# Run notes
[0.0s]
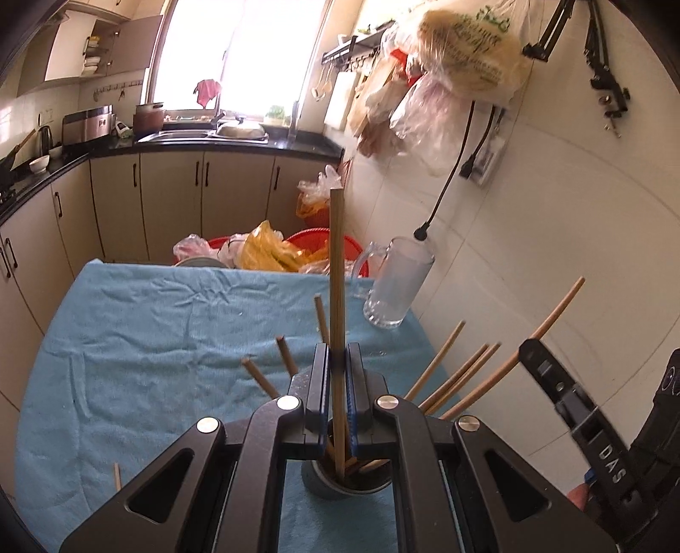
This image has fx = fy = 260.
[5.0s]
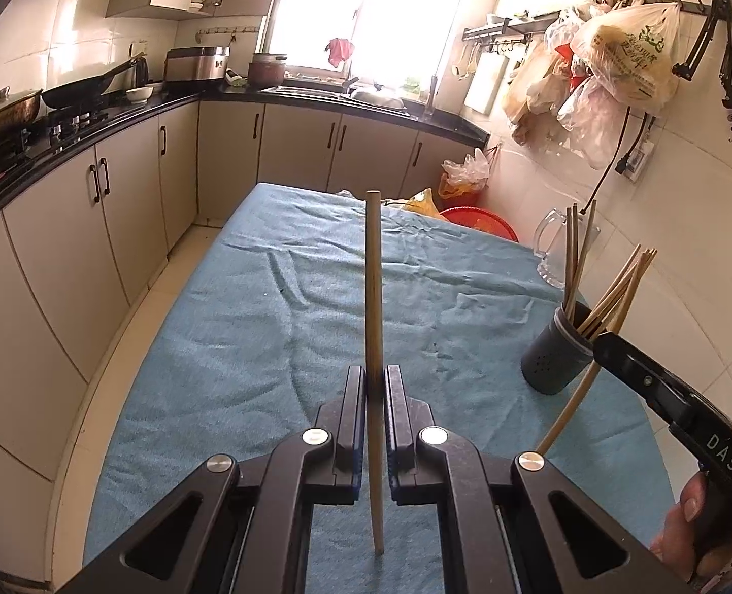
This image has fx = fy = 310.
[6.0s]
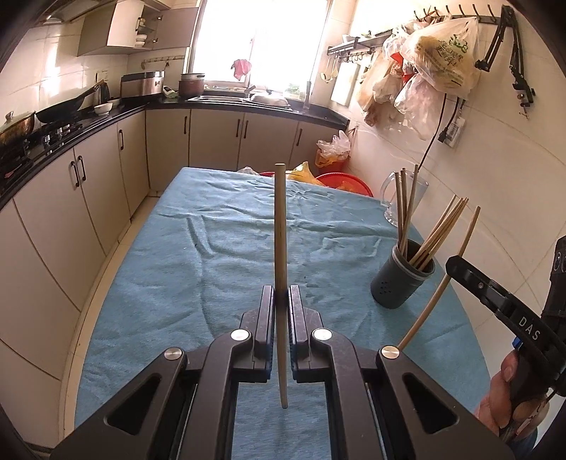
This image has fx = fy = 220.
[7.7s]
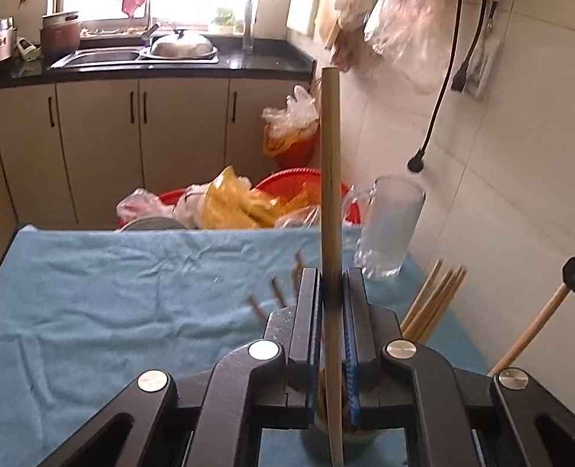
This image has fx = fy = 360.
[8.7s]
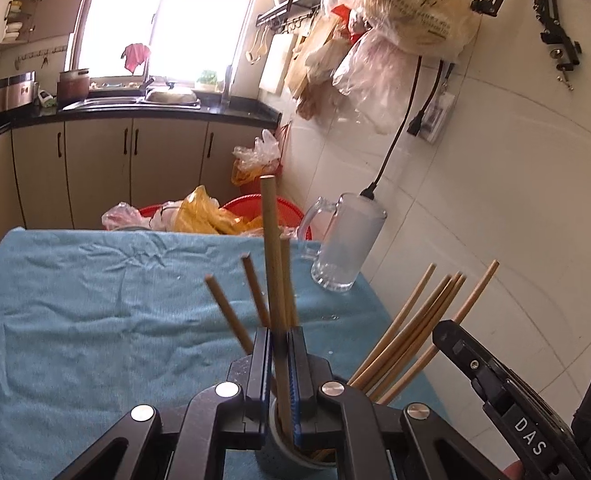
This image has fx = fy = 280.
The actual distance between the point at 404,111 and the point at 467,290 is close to 403 millimeters.
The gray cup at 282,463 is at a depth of 164 millimeters.
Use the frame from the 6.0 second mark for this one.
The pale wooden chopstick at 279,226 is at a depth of 126 millimeters.
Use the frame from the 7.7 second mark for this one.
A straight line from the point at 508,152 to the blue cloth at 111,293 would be 650 millimeters long.
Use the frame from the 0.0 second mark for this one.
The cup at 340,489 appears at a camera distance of 166 millimeters.
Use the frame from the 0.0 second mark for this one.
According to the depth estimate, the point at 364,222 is 1004 millimeters from the camera.
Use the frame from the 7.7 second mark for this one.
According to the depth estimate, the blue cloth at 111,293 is 469 millimeters from the camera.
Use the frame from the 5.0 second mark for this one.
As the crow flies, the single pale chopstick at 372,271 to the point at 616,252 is 761 millimeters.
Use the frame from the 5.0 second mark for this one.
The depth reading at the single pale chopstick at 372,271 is 128 millimeters.
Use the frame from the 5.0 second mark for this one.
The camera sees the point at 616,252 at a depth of 575 millimeters.
